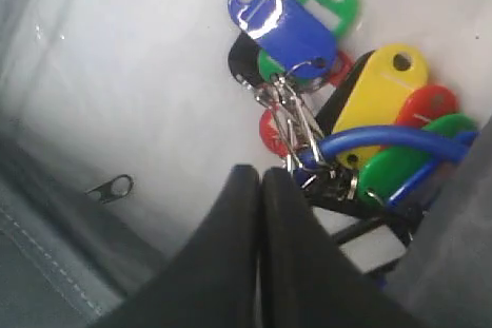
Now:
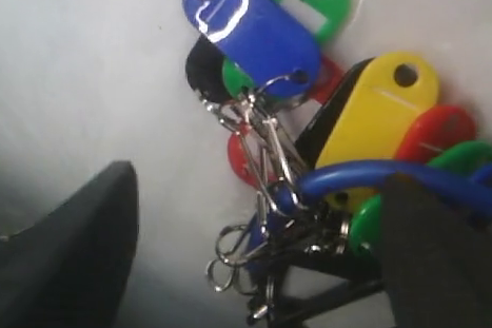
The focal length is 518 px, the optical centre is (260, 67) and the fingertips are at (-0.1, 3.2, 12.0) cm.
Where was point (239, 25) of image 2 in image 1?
[273, 24]
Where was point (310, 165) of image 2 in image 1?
[327, 134]
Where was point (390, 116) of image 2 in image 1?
[390, 93]
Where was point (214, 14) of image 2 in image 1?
[253, 15]
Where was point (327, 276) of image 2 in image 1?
[341, 216]
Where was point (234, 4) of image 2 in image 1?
[269, 7]
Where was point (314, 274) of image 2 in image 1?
[332, 214]
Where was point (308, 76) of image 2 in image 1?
[325, 63]
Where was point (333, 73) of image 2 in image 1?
[345, 62]
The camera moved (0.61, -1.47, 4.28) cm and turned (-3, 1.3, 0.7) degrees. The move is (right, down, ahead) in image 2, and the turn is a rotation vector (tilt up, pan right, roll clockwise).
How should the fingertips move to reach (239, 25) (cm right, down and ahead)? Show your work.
Match in image 1: (273, 24)
Lens distortion: small
Corrected for the turn = (273, 24) rotated by (3, -1.3, -0.7) degrees = (261, -4)
Shift in y = -4 - 25 = -29 px
Pixels from centre = -4 - 67 = -71 px
Depth = (focal length * move down - pixels from centre * move ahead) / shift = (518 * (-1.47) - (-71) * 4.28) / (-29) = (-761.46 - (-303.88)) / (-29) = -457.58 / (-29) = 15.8 cm
Right of the camera = (x - centre x) * depth / focal length = (239 - 260) * 15.8 / 518 = -0.6 cm
Down from the camera = (y - centre y) * depth / focal length = (25 - 67) * 15.8 / 518 = -1.3 cm
Offset = (right, down, depth) - fingertips = (-0.6, -1.3, 15.8) - (-0.1, 3.2, 12.0) = (-0.5, -4.5, 3.8) cm
Between the fingers? no
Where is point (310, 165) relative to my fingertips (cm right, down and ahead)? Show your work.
Match in image 1: (327, 134)
Lens distortion: small
Corrected for the turn = (327, 134) rotated by (3, -1.3, -0.7) degrees = (315, 106)
Shift in y = 106 - 165 = -59 px
Pixels from centre = 106 - 67 = 39 px
Depth = (focal length * move down - pixels from centre * move ahead) / shift = (518 * (-1.47) - 39 * 4.28) / (-59) = (-761.46 - 166.92) / (-59) = -928.38 / (-59) = 15.7 cm
Right of the camera = (x - centre x) * depth / focal length = (310 - 260) * 15.7 / 518 = 1.5 cm
Down from the camera = (y - centre y) * depth / focal length = (165 - 67) * 15.7 / 518 = 3.0 cm
Offset = (right, down, depth) - fingertips = (1.5, 3.0, 15.7) - (-0.1, 3.2, 12.0) = (1.6, -0.2, 3.7) cm
Between the fingers? no
